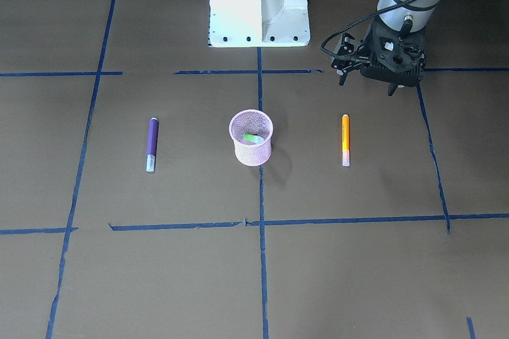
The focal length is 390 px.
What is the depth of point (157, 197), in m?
0.848
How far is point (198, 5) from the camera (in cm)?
108.0
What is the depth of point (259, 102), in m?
0.956
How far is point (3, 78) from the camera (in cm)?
95.5
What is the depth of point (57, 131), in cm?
90.4
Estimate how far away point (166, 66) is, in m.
0.992
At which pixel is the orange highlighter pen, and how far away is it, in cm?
(345, 121), 93.6 cm
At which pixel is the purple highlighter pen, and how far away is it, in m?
(153, 141), 0.892 m
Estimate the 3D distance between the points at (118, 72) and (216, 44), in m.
0.253
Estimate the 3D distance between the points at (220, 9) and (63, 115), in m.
0.481
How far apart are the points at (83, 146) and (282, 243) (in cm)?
50.0
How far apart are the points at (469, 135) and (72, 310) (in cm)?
94.3
